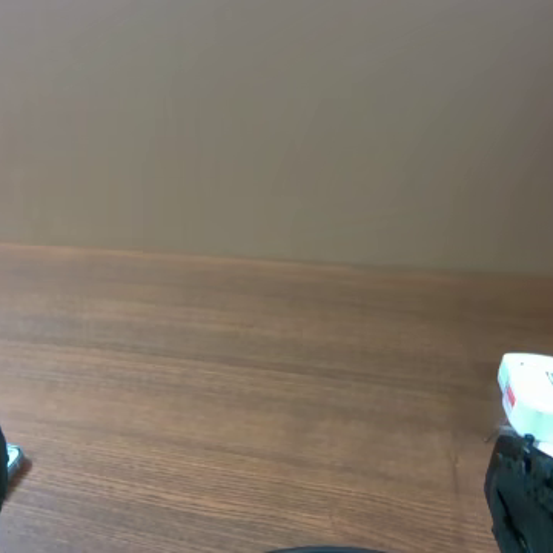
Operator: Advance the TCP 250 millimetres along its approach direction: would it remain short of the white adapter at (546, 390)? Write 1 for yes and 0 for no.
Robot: 0
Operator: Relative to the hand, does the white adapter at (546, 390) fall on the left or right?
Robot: My answer: right.
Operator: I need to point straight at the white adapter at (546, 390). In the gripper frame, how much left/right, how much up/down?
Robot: Go 188 millimetres right and 126 millimetres down.
